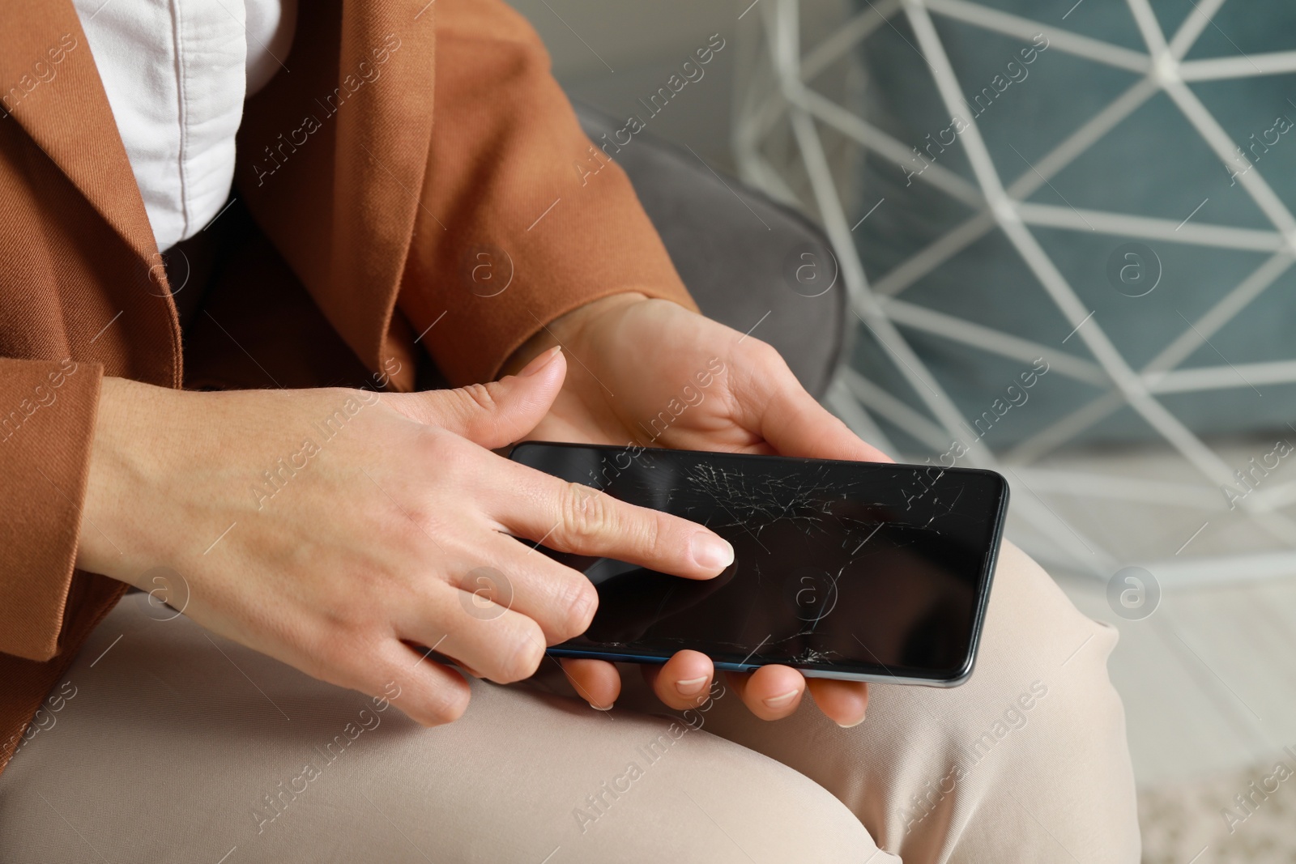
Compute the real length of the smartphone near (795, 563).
14.3 cm or so.

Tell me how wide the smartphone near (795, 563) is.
6.5 cm or so.

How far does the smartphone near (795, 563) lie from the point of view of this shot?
About 39.5 cm from the camera.

